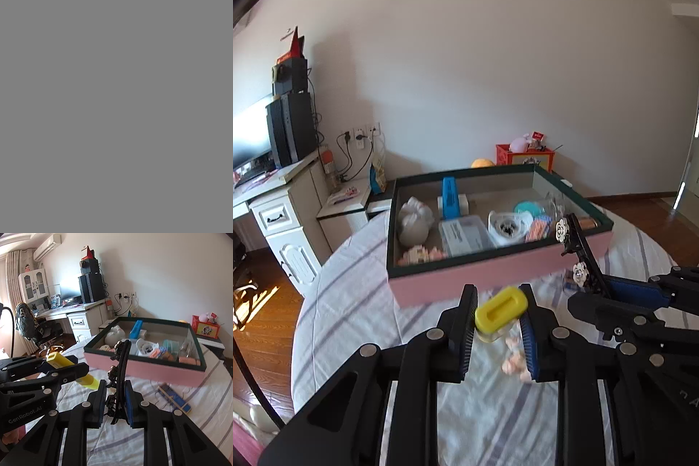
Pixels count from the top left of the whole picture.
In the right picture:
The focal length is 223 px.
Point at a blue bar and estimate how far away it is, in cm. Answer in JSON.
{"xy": [449, 196], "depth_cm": 34.2}
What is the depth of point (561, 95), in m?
1.313
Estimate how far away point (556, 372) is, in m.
0.064
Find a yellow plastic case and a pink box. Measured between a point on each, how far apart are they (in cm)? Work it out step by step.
Yellow plastic case: at (501, 309), depth ≈ 9.8 cm
Pink box: at (500, 274), depth ≈ 24.1 cm
Gap in the image plane ≈ 1.1 cm
Depth gap = 24.1 − 9.8 = 14.3 cm
Distance = √(gap in the image plane² + depth gap²) = √(1.1² + 14.3²) = 14.3 cm
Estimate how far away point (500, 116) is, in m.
1.299
